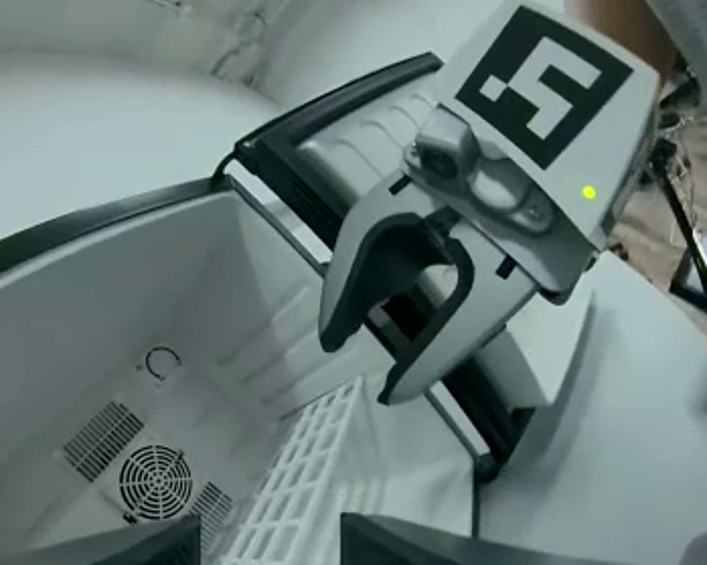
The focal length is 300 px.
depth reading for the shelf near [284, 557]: 15.0 cm
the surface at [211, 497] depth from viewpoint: 25.6 cm
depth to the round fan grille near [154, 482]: 21.9 cm
